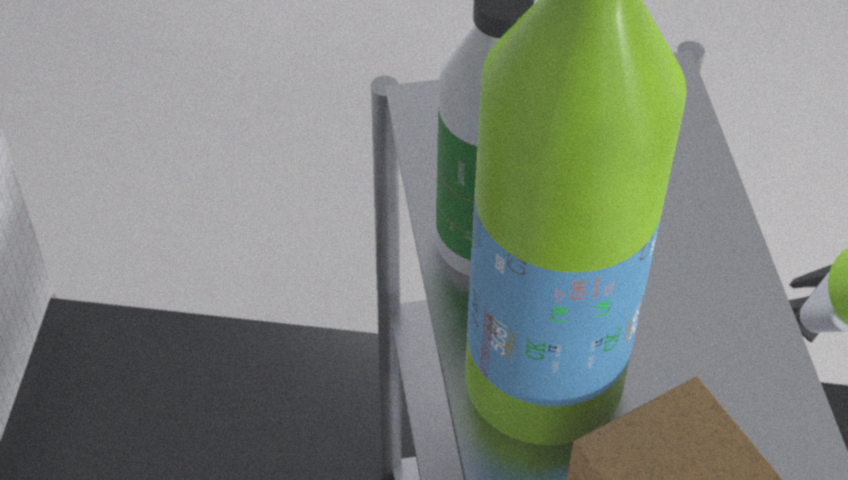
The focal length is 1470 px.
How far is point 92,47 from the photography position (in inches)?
105.55

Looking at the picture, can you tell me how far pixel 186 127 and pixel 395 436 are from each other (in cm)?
138.3

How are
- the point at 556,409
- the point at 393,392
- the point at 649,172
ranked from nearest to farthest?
the point at 649,172, the point at 556,409, the point at 393,392

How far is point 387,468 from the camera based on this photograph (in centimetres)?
133.2

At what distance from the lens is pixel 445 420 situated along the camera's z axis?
1080mm

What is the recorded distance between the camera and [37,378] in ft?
4.59

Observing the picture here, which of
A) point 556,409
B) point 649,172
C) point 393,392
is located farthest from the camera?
point 393,392

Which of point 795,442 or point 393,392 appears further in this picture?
point 393,392

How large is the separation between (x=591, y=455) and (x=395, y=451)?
592 mm

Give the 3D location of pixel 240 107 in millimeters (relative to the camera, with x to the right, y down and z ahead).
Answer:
(-324, -234, 2593)

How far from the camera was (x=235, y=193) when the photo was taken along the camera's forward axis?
247.2 centimetres

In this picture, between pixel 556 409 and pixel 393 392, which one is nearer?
pixel 556 409

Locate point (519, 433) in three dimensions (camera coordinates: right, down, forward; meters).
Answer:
(0.051, 0.103, 0.785)

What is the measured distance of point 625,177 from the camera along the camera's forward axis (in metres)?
0.62

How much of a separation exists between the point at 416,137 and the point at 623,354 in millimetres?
238

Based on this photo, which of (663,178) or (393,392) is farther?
(393,392)

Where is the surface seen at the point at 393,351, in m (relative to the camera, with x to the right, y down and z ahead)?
(-0.024, 0.090, 1.180)

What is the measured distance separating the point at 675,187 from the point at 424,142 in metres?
0.16

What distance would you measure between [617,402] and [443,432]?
0.30 meters

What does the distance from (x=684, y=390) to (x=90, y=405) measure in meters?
0.77

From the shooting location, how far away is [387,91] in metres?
0.95

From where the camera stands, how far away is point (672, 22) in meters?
2.73

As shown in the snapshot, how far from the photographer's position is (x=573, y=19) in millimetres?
583
